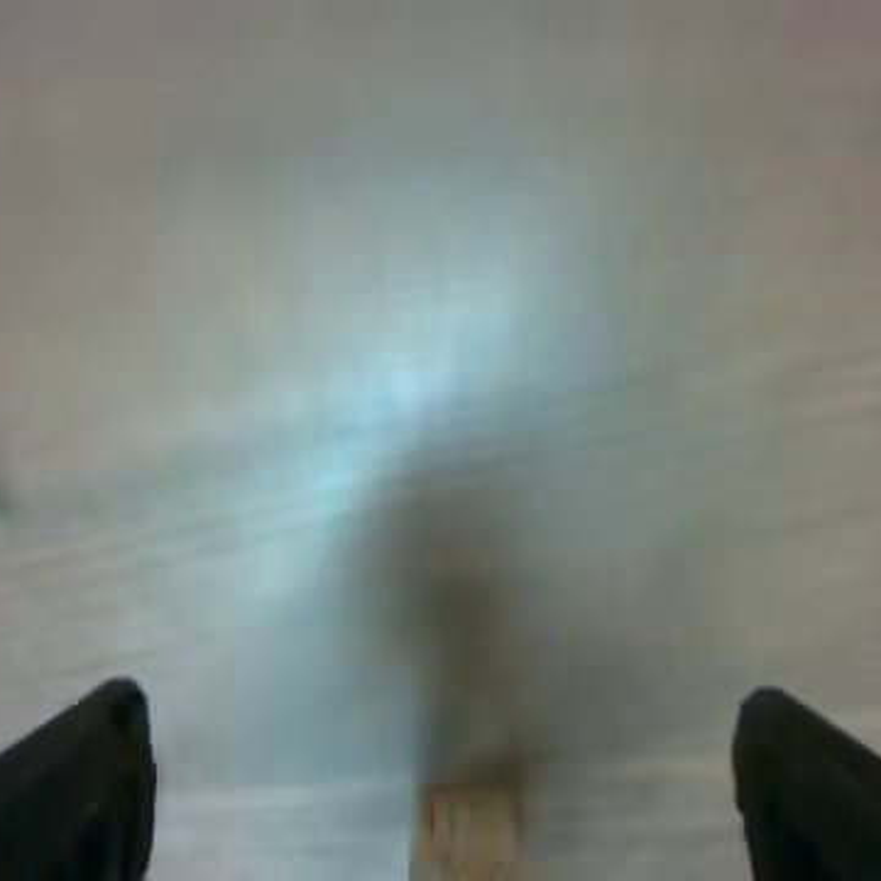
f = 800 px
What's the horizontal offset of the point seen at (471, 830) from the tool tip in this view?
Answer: Roughly 2 mm to the right for the point seen at (471, 830).
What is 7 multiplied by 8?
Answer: 7 multiplied by 8 is 56.
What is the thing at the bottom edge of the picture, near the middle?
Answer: A light brown, block-like object
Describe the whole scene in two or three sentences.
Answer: A pale greyish surface with faint streaks fills most of the view, with a bluish-white glare and a soft dark shadow or reflection near the middle. Two dark gripper fingertips show at the lower left and lower right, and a light brown, block-like object is partly visible between them at the bottom edge.
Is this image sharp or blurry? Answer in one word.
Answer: Blurry
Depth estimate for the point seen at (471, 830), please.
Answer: Estimated at 233 mm.
